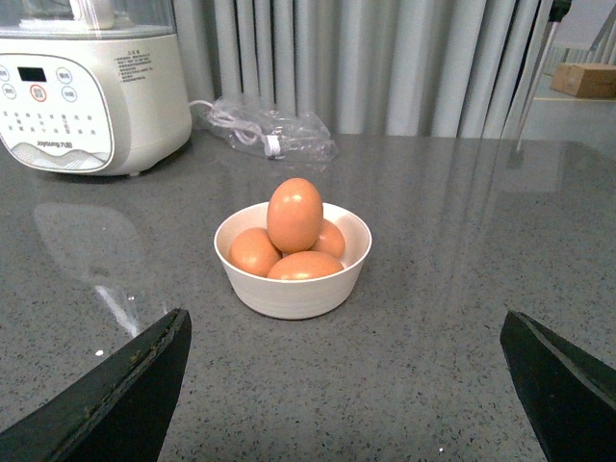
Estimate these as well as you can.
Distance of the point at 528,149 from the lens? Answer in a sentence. Its depth is about 63.0 cm.
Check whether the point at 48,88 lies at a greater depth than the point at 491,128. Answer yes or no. no
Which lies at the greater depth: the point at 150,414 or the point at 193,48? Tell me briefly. Farther: the point at 193,48
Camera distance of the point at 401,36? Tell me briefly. 62.3 cm, roughly.
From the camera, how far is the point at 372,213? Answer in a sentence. That's 43.2 cm.
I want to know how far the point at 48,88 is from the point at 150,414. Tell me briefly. Approximately 46.6 cm.
